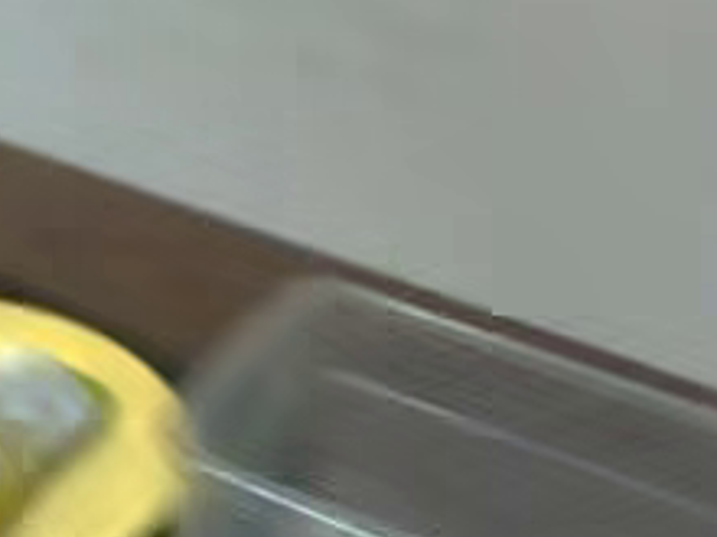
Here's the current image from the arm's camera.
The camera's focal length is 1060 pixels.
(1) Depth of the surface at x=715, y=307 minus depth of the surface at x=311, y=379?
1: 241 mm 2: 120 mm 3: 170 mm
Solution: 1
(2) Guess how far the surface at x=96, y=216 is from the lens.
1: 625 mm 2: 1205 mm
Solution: 1
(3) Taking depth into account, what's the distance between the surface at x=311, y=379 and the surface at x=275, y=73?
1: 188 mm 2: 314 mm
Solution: 2
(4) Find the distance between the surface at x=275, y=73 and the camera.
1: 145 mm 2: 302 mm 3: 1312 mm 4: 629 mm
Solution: 4
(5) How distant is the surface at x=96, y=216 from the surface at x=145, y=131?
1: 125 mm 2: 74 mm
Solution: 2
